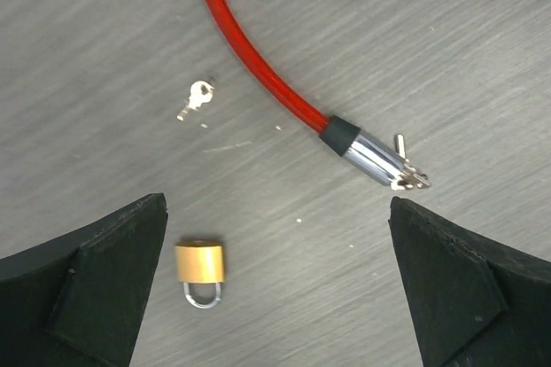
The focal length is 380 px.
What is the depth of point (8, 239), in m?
0.315
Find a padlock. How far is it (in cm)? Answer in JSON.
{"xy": [198, 252], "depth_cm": 29.2}
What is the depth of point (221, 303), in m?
0.314
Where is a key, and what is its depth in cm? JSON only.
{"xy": [201, 89], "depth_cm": 28.3}
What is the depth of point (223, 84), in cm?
28.2
